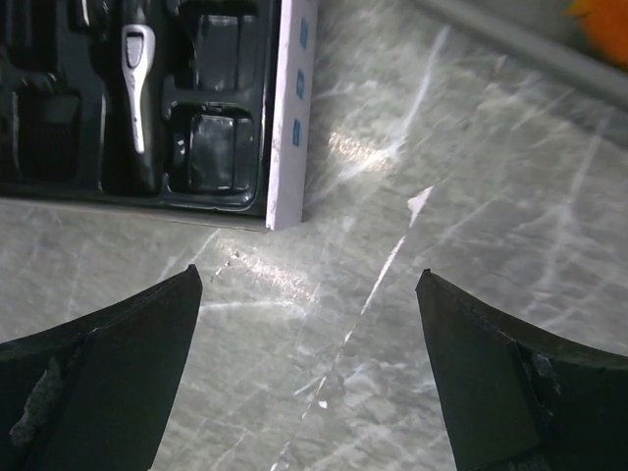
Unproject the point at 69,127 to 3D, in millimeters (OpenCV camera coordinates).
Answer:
(-169, -72, 257)

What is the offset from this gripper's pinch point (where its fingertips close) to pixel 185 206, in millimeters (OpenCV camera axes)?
(-77, -35, 85)

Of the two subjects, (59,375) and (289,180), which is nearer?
(59,375)

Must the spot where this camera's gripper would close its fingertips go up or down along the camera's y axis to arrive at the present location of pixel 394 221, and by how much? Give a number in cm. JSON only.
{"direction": "up", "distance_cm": 2.7}

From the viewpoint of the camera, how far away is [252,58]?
224mm

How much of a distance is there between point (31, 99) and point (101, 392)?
10.35 inches

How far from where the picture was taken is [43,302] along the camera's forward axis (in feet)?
1.103

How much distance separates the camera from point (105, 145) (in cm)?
24.8

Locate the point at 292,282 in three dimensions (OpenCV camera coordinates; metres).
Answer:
(-0.021, 0.035, 0.281)

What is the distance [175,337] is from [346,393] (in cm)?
18.8

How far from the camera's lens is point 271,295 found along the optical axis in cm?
28.6

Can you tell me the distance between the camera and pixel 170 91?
0.234 meters

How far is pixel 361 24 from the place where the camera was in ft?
0.830

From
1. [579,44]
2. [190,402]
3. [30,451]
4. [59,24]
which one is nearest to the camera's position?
[30,451]

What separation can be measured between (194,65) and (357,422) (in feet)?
0.873

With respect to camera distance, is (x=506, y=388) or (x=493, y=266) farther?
(x=493, y=266)

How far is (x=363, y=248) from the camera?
0.267m

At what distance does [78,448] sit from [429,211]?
0.222 meters

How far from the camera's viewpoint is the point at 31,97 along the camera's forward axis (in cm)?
26.1

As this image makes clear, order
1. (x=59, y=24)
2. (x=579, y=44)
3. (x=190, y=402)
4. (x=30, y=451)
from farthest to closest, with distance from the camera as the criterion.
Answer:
(x=190, y=402) > (x=59, y=24) > (x=579, y=44) > (x=30, y=451)

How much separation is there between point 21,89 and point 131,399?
0.865 ft

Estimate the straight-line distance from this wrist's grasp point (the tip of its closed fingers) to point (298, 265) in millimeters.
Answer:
130

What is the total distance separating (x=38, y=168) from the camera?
26.1 centimetres

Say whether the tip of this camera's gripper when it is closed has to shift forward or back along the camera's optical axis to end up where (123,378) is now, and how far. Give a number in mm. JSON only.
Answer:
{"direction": "back", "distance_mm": 55}

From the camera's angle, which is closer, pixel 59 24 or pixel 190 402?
pixel 59 24

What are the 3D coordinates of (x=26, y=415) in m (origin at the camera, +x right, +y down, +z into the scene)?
(-0.049, 0.030, 0.064)

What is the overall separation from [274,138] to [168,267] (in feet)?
0.510
